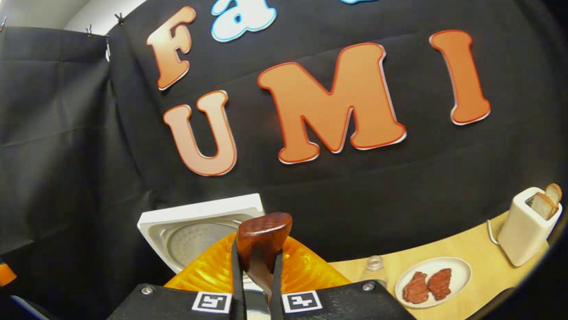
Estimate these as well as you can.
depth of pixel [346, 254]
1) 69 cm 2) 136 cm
1)
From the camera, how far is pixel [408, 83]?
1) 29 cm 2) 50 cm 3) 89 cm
2)
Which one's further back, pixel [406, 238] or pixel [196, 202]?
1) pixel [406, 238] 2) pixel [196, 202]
2)
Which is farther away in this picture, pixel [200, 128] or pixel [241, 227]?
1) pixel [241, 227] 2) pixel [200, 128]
2)
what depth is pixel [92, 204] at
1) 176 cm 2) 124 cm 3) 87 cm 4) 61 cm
4)
